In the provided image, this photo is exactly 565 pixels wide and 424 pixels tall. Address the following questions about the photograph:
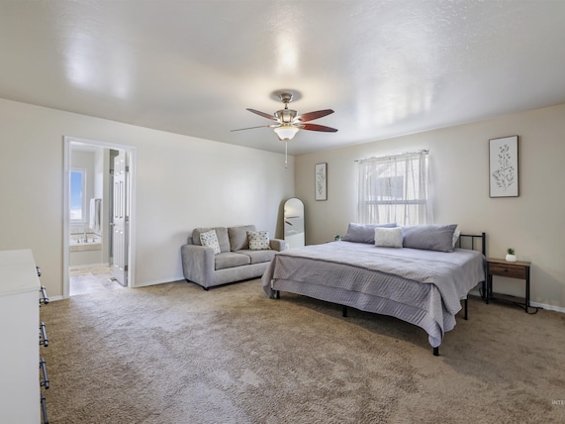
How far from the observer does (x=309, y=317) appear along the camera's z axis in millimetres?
3271

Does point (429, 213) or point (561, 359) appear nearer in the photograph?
point (561, 359)

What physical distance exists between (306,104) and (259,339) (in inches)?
103

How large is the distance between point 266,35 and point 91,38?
1.28m

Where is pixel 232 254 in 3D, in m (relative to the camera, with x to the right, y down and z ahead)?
(-0.83, 0.69, 4.77)

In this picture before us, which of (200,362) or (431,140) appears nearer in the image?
(200,362)

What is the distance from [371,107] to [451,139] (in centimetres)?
165

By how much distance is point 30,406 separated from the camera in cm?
118

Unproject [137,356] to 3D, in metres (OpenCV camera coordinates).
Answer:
(-1.21, 1.20, 2.42)

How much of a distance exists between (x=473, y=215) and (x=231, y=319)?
3611 millimetres

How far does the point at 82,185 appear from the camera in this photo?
687cm

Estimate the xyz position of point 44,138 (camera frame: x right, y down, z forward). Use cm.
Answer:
(-300, -93, 366)

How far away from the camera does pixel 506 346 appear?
258 cm

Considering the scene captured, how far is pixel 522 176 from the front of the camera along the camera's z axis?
12.2ft

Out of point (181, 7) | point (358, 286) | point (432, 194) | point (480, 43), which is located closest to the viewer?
point (181, 7)

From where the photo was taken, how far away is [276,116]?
3258mm

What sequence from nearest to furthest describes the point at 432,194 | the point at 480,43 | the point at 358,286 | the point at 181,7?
the point at 181,7, the point at 480,43, the point at 358,286, the point at 432,194

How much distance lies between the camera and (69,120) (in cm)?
383

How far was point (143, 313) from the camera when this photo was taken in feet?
11.1

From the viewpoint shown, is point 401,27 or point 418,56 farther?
point 418,56

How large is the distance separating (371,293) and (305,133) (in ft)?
9.22

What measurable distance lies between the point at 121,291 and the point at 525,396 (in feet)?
15.0

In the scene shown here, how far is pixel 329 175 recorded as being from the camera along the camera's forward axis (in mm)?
6045
